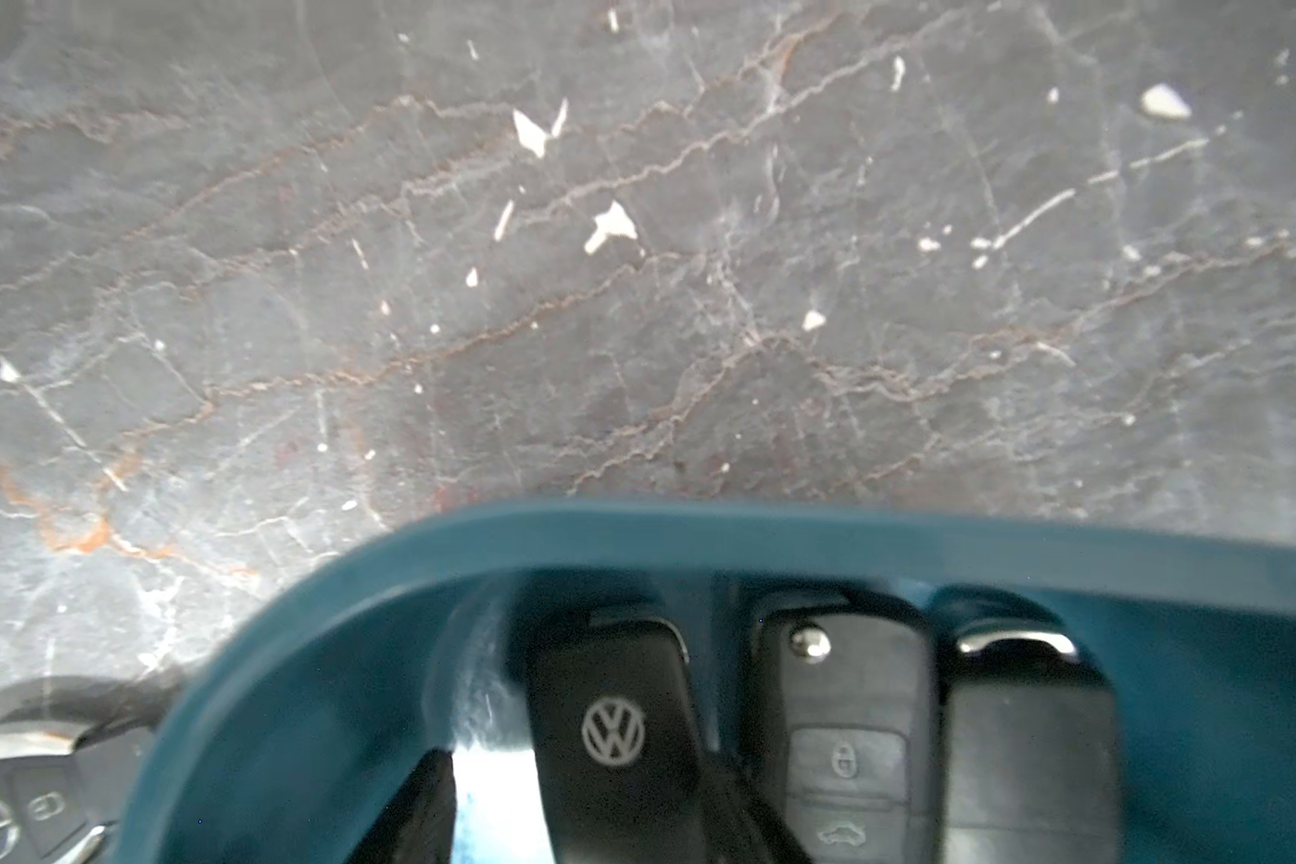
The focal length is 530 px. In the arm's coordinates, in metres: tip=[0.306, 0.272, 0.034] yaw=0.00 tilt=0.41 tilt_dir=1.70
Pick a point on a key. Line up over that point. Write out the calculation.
Key: pixel (616, 734)
Spot straight below the gripper: (589, 762)
Error right in the picture ≈ 0.005 m
Error up in the picture ≈ 0.006 m
Picture right, in the arm's axes = (cos(yaw), sin(yaw)) = (cos(0.00), sin(0.00)) = (1.000, 0.000)
Picture up, in the arm's axes = (-sin(yaw), cos(yaw)) = (0.000, 1.000)
Move = error right × picture right + error up × picture up = 0.005 × (1.000, 0.000) + 0.006 × (0.000, 1.000) = (0.005, 0.006) m
Target = tip + move = (0.306, 0.272) + (0.005, 0.006) = (0.311, 0.278) m
Distance to move = √(0.005² + 0.006²) = 0.008 m
Lined up before the move (within 0.02 m)? 0.008 < 0.02, so yes
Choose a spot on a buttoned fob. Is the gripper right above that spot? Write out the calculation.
Buttoned fob: pixel (847, 758)
Spot straight below the gripper: (589, 762)
Error right in the picture ≈ 0.048 m
Error up in the picture ≈ 0.002 m
Picture right, in the arm's axes = (cos(yaw), sin(yaw)) = (cos(0.00), sin(0.00)) = (1.000, 0.000)
Picture up, in the arm's axes = (-sin(yaw), cos(yaw)) = (0.000, 1.000)
Move = error right × picture right + error up × picture up = 0.048 × (1.000, 0.000) + 0.002 × (0.000, 1.000) = (0.048, 0.002) m
Target = tip + move = (0.306, 0.272) + (0.048, 0.002) = (0.354, 0.274) m
Distance to move = √(0.048² + 0.002²) = 0.048 m
Lined up (within 0.02 m)? 0.048 ≥ 0.02, so no
